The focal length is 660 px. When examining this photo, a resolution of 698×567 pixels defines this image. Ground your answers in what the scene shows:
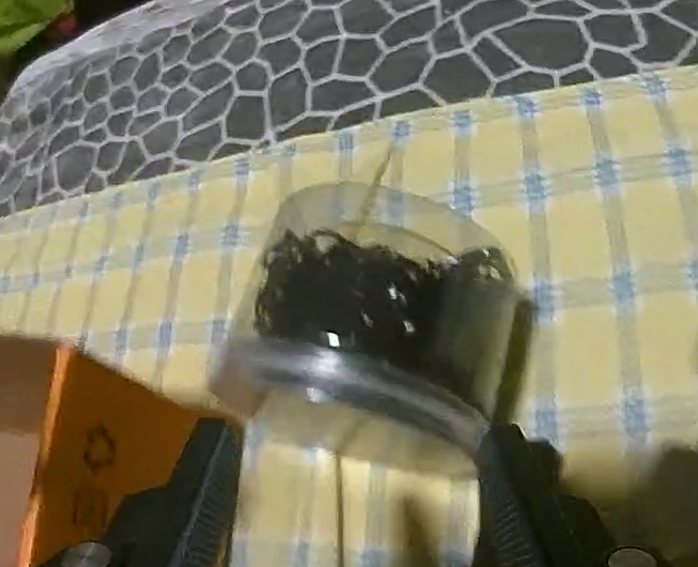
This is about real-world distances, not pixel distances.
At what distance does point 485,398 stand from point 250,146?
0.669ft

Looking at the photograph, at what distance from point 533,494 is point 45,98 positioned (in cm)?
49.1

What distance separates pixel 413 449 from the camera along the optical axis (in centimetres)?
18.3

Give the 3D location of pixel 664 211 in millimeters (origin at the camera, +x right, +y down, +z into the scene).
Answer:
(114, -26, 218)

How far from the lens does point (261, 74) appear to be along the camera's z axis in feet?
1.169

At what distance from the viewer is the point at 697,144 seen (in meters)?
0.221

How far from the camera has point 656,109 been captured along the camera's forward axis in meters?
0.237

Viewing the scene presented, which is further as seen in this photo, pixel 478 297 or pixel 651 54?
pixel 651 54

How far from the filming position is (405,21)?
32.7 cm

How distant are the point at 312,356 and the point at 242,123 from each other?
0.213 metres

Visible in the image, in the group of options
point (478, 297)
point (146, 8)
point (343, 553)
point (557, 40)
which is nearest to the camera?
point (478, 297)

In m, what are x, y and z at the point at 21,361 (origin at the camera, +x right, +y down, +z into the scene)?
(-0.113, 0.027, 0.206)

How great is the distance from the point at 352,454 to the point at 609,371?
9.0cm

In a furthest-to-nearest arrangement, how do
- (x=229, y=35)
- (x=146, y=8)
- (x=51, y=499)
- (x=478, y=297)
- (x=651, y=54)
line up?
(x=146, y=8), (x=229, y=35), (x=651, y=54), (x=478, y=297), (x=51, y=499)

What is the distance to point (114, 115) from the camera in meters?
0.403

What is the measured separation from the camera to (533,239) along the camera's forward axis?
23.7 centimetres

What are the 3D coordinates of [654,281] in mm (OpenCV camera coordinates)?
(105, 0, 209)

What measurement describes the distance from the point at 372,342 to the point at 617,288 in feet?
0.334

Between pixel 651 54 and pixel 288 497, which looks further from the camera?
pixel 651 54

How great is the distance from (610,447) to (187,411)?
0.456 ft

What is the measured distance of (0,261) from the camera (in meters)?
0.380

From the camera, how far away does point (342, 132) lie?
30.1 cm

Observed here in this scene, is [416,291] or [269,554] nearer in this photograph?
[416,291]
